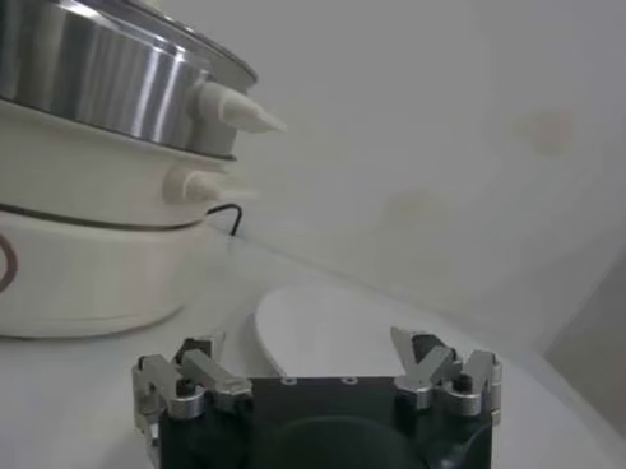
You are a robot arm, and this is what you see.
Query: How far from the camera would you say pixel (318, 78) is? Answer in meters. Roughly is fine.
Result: 0.68 meters
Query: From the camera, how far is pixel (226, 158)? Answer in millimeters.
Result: 331 millimeters
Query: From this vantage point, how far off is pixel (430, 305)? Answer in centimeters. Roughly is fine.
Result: 69 centimeters
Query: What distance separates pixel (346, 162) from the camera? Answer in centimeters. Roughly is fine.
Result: 68 centimeters
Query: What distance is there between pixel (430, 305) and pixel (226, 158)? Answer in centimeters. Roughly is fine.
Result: 47 centimeters
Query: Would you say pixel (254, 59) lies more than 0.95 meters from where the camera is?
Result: no
